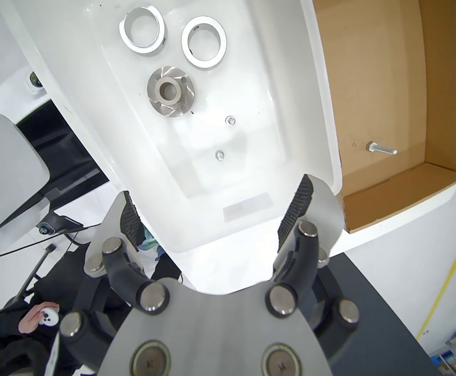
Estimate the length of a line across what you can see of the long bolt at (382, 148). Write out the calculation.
True size ≈ 3.9 cm
Edges: (366, 146), (396, 150)
Apparent size = √((396 − 366)² + (150 − 146)²) = 30 px
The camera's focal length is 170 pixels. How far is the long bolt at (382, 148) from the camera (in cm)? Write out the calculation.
Depth = focal length × true size / apparent size = 170 × 3.9 / 30 = 22.1 cm
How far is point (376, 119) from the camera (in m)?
0.235
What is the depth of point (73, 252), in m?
0.708
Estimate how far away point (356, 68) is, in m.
0.208
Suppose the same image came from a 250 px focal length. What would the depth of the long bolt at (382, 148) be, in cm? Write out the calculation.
Depth = focal length × true size / apparent size = 250 × 3.9 / 30 = 32.5 cm
